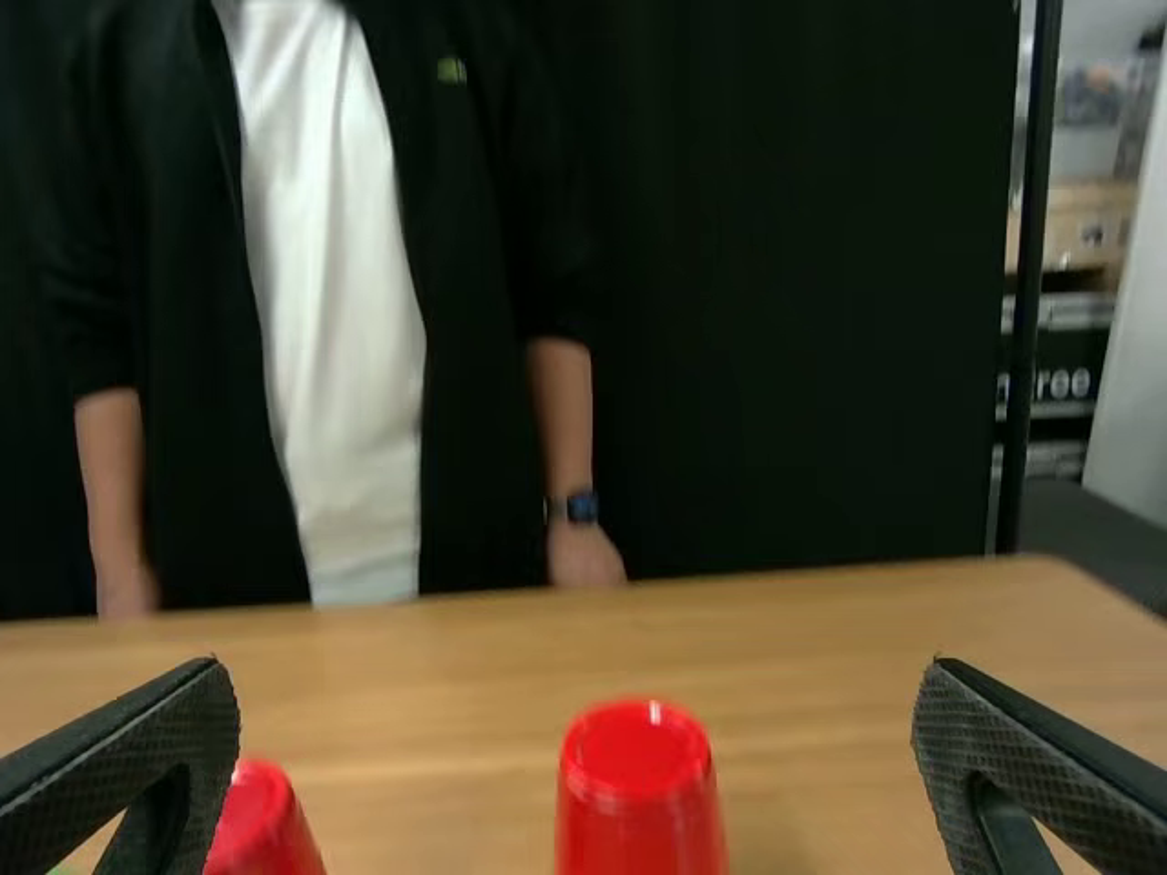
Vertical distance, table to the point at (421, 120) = 428 millimeters
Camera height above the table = 317 millimeters
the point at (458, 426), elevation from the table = 152 millimeters
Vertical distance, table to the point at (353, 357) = 227 millimeters
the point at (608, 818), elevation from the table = 103 millimeters
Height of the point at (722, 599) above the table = 0 millimeters
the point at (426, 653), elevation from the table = 0 millimeters
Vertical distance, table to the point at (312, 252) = 322 millimeters
